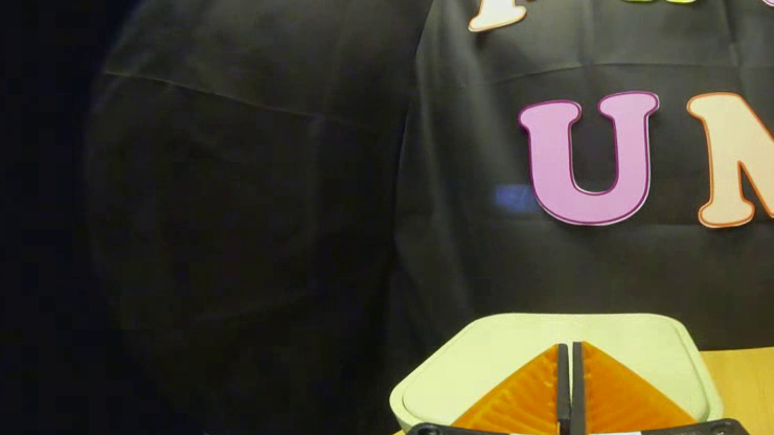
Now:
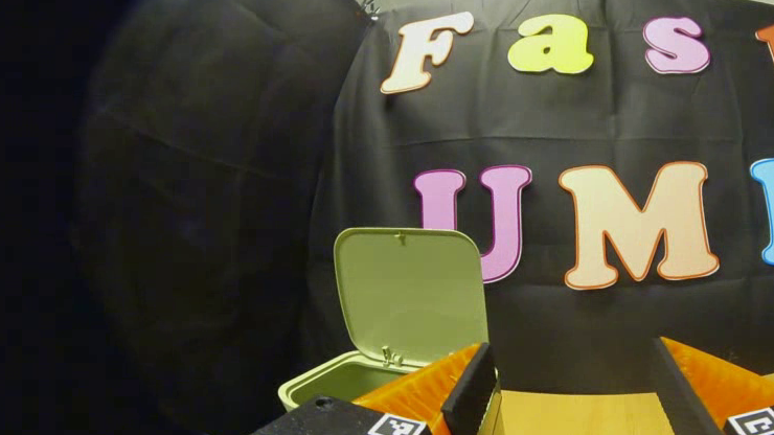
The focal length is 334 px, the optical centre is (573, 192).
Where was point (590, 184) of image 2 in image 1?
[720, 111]
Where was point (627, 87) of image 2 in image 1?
[741, 17]
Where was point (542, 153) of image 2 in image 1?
[664, 79]
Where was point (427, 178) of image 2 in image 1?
[534, 112]
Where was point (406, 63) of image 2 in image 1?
[494, 0]
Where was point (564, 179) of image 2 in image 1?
[692, 105]
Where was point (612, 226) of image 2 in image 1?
[746, 156]
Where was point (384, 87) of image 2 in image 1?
[472, 25]
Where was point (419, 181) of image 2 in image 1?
[526, 116]
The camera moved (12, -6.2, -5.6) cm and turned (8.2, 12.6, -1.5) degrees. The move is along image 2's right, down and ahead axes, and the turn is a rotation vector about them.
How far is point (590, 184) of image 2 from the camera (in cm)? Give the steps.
Same point in image 1: (720, 111)
Lens distortion: too large to triangulate
Depth ≈ 72.8 cm
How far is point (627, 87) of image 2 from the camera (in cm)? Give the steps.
Same point in image 1: (741, 17)
Lens distortion: too large to triangulate
Depth ≈ 78.6 cm
